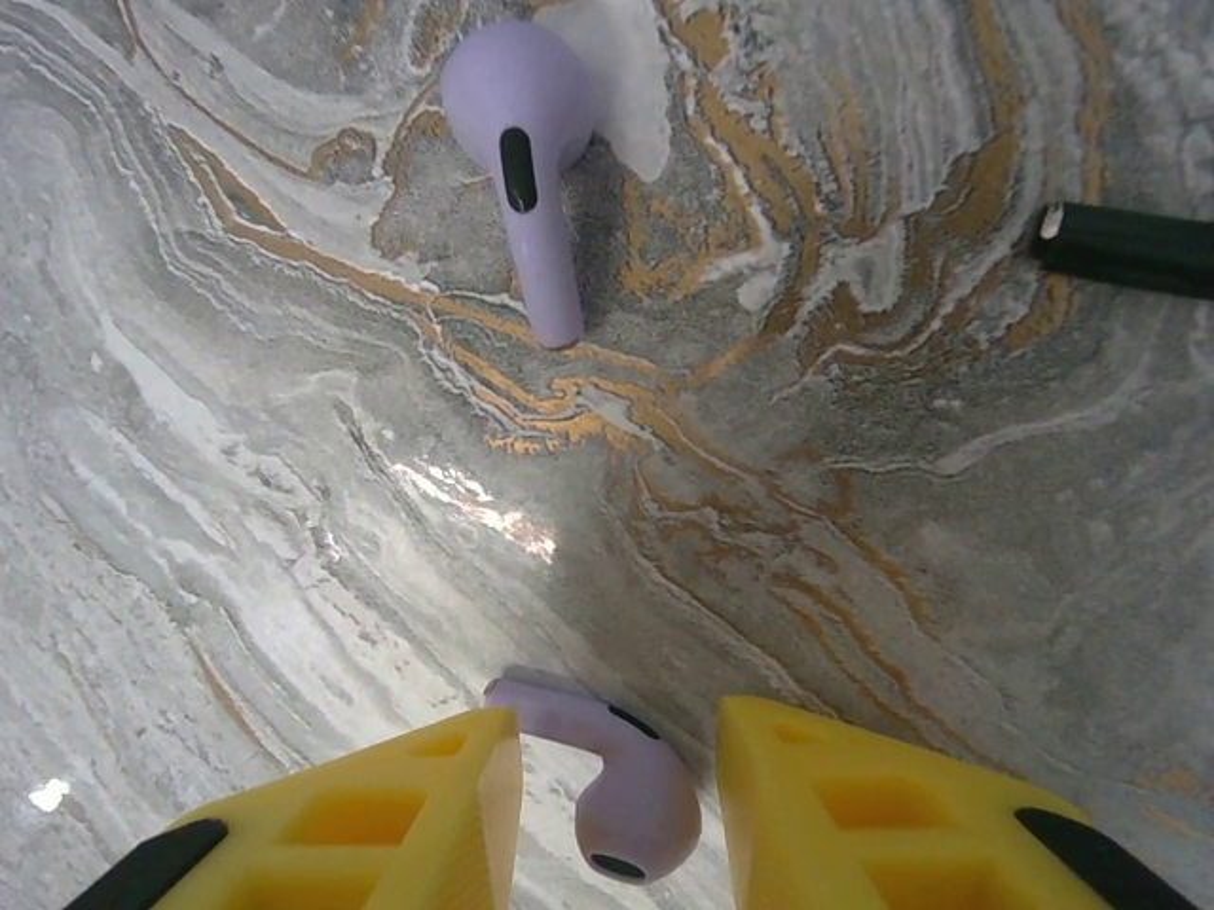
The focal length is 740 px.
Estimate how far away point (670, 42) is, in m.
0.077
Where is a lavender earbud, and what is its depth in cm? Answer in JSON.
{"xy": [636, 806], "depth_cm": 8.9}
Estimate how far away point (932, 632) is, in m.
0.083
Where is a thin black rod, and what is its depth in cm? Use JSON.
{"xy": [1129, 249], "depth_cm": 6.5}
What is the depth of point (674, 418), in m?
0.086
